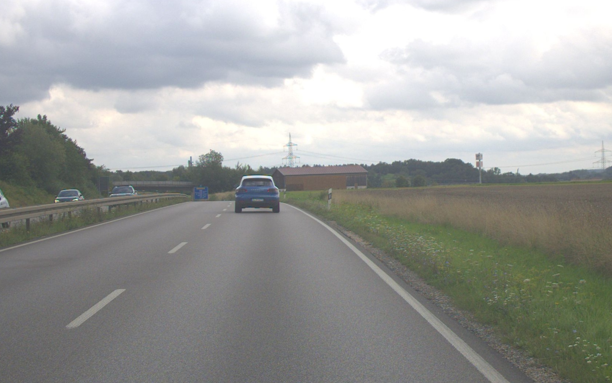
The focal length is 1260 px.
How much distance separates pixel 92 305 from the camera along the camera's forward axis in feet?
48.0

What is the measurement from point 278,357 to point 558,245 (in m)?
14.9

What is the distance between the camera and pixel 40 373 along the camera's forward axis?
31.8ft

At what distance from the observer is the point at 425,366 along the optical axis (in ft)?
33.0

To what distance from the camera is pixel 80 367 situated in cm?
999

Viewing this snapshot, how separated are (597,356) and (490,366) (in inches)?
33.4

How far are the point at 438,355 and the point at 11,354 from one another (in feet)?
11.8

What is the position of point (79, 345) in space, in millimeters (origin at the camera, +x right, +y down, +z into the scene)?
(-2006, 1353, 11200)

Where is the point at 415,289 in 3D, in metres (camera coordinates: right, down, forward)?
(1.41, 1.26, 16.43)

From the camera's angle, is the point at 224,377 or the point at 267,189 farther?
the point at 267,189

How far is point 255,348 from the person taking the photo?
11.1 meters

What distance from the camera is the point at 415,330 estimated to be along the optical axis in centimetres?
1235

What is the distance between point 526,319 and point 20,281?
8.51 meters

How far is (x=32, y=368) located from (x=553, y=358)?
4208mm

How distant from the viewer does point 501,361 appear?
10431 mm

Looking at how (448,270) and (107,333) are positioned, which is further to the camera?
(448,270)

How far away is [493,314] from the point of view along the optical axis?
13461 mm

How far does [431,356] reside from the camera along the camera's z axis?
10655 mm

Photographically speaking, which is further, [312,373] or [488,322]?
[488,322]

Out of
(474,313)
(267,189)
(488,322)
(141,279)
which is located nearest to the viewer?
(488,322)

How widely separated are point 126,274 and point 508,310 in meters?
7.47

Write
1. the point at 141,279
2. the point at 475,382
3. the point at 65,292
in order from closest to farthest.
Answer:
the point at 475,382
the point at 65,292
the point at 141,279

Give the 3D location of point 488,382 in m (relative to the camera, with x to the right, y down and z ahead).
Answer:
(1.34, 1.39, 9.29)
